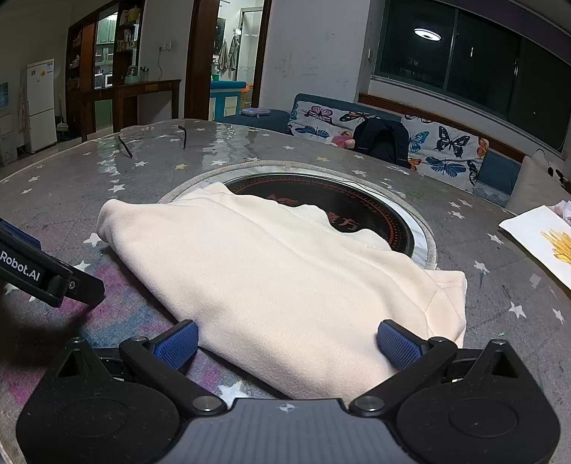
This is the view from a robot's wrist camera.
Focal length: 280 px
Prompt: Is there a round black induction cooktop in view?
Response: Yes.

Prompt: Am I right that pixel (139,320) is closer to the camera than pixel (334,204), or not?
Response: Yes.

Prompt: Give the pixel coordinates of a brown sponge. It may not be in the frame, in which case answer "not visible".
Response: not visible

